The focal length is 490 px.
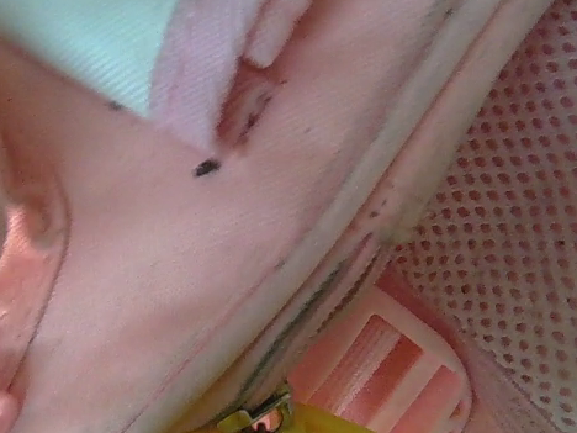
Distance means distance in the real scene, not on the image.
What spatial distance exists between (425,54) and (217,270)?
48 mm

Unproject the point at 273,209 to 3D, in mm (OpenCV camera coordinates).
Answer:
(-3, -1, 81)

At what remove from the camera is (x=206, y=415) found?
0.080 m

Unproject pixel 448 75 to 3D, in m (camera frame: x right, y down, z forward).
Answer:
(0.025, -0.022, 0.078)

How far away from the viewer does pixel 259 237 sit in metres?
0.082

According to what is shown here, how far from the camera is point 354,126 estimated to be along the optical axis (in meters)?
0.079

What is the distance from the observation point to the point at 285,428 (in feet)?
0.248

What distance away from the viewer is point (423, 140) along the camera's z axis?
0.079 metres

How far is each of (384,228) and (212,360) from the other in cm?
3.6

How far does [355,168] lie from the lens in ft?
0.259

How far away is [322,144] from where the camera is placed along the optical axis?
8.0cm

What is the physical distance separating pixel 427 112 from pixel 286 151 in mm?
23

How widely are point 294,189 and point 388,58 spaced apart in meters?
0.025

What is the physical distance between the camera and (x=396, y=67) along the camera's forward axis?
79mm

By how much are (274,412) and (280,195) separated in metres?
0.037

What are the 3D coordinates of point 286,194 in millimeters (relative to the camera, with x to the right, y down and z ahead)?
(0, -4, 81)

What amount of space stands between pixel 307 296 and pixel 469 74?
0.043m

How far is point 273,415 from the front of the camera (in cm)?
7.8
